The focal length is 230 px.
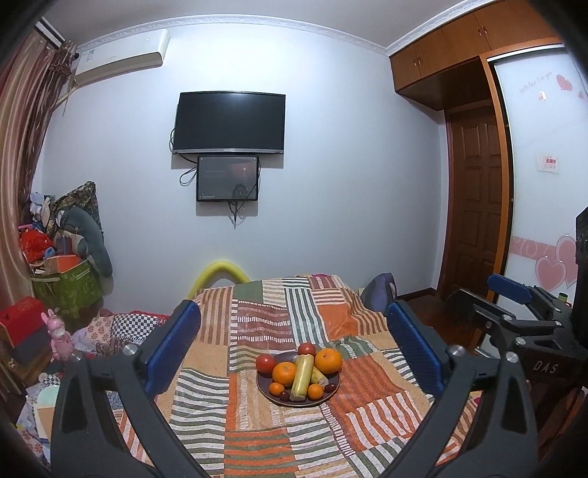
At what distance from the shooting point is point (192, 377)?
0.411m

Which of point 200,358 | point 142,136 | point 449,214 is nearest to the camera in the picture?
point 200,358

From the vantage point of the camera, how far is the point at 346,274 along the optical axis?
69.97 inches

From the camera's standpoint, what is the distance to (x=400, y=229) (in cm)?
187.1

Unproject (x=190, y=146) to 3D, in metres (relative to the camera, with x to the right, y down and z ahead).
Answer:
(-0.651, -0.567, 1.226)

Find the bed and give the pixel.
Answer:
(257, 434)

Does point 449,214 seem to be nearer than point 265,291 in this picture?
No

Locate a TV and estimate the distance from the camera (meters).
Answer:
(230, 123), 1.272 meters

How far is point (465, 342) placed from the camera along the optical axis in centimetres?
125.5

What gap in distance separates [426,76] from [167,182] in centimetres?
209.7

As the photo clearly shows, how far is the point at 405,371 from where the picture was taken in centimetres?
44.9

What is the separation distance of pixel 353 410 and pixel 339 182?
4.932 feet

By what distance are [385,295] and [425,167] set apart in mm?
1288

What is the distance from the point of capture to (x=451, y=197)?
1860 mm

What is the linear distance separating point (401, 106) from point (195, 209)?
1.956 meters

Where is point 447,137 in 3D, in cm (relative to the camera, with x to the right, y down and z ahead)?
(158.6, -103.6, 179.1)

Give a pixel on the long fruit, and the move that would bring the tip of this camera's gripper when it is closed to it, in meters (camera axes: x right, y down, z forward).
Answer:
(318,376), offset (0.053, 0.274, 0.302)

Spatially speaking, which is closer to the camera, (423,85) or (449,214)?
(423,85)

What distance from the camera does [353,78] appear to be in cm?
150.6

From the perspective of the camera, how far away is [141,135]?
1164 mm
